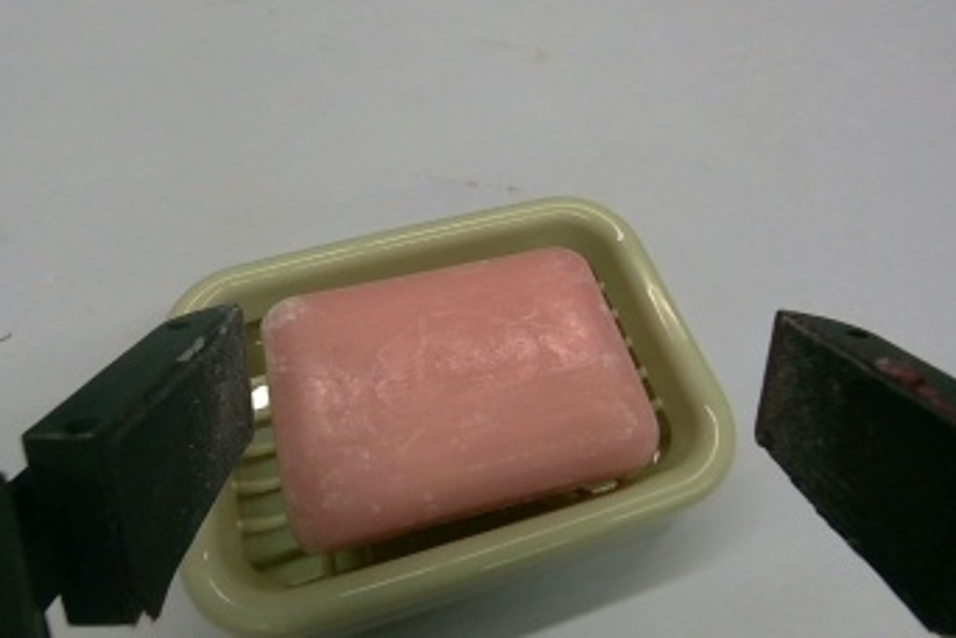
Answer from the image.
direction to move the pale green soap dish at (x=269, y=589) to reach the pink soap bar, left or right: right
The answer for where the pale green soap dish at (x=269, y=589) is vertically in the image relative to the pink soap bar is down.
